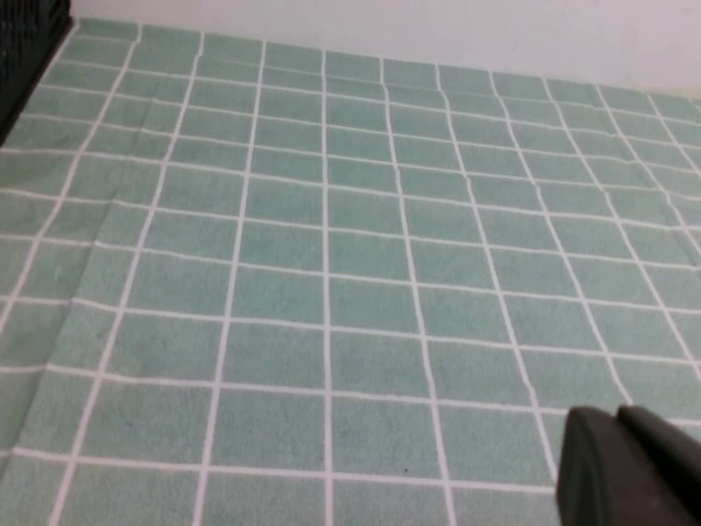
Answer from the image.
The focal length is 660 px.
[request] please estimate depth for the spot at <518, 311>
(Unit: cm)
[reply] Approx. 35 centimeters.
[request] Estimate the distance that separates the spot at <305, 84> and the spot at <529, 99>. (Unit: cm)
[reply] Approx. 19 centimeters.
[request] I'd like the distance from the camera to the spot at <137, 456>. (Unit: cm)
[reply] Approx. 25 centimeters.
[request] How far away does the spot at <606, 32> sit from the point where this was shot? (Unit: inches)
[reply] Approx. 22 inches.
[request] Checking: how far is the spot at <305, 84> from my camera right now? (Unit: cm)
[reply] Approx. 50 centimeters.
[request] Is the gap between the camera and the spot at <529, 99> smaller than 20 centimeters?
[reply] No.
